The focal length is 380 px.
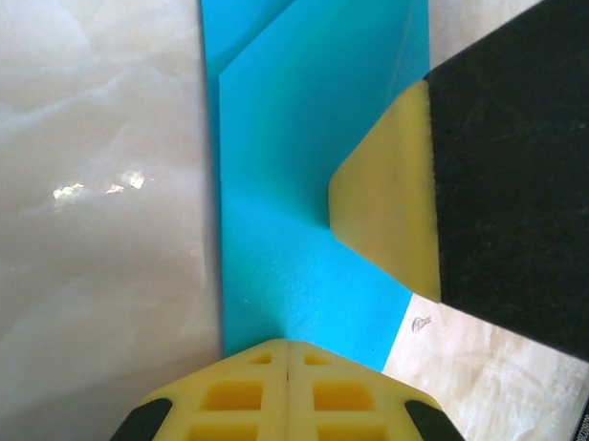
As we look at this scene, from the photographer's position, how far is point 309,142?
9.7 centimetres

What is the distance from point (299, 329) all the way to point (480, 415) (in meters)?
0.143

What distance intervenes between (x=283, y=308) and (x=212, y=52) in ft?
0.205

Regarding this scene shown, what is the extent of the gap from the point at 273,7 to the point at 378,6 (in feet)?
0.134

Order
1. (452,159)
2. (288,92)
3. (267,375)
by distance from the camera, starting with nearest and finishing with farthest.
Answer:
1. (452,159)
2. (267,375)
3. (288,92)

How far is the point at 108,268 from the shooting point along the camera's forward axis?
0.069 m

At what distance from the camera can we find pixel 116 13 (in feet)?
0.222

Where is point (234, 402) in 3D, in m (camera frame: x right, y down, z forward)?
(-0.012, 0.036, 0.073)

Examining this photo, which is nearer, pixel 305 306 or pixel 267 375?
pixel 267 375

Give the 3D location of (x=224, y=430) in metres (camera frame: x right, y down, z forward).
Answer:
(-0.011, 0.033, 0.058)

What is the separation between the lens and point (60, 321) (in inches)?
2.51

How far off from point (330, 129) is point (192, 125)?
0.128 ft

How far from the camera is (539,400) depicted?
25.3 centimetres

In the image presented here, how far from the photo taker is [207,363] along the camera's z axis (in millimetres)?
83

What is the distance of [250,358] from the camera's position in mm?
80

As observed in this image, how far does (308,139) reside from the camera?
0.319 ft

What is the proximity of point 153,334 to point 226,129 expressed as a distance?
0.046m

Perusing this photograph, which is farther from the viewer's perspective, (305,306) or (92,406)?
(305,306)

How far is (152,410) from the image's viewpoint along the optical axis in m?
0.060

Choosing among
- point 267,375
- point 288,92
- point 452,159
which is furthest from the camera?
point 288,92

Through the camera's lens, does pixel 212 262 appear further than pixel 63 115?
Yes

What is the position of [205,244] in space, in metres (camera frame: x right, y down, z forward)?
(-0.019, 0.005, 0.081)

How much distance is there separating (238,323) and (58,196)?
46 mm
